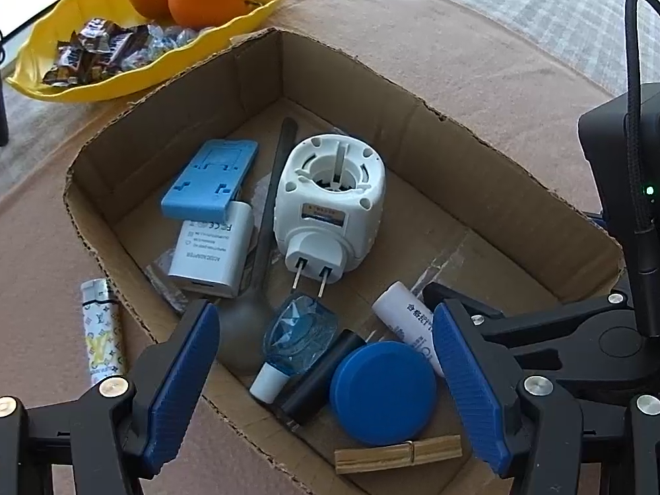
Input: If the photo were cut along a vertical line running between the round blue disc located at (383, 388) and the blue block located at (203, 191), which piece would hold the blue block located at (203, 191), the left or right one?
Output: left
Input: After a top-bottom mirror of this image, would the blue block located at (203, 191) sit in the right or left half?
Output: left
Input: If the two vertical halves of the frame changed places, would the part of the cardboard box located at (467, 221) be found to the right of the centre line?
Output: no
Input: Suppose you stand behind the camera facing the same way. Which shoulder, right or left, is the cardboard box located at (467, 221) farther from?
Output: left
